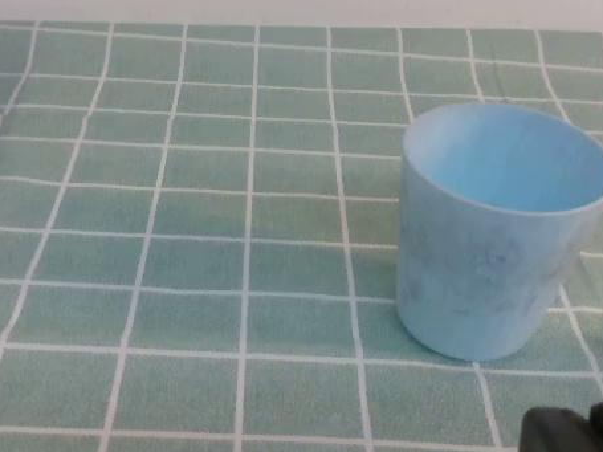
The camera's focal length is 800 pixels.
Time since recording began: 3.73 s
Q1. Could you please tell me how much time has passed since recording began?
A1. 3.73 s

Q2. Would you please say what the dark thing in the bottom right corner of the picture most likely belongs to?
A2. The robot's gripper

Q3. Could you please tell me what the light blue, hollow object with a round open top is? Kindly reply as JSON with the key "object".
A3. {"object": "cup"}

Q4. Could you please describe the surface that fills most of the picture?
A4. Green cloth with white grid lines

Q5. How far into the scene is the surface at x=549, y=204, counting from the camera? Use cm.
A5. 34.4 cm

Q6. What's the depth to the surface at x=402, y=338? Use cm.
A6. 34.5 cm

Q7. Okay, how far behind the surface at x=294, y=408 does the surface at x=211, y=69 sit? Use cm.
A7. 19.7 cm

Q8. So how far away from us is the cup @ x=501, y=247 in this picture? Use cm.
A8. 29.8 cm

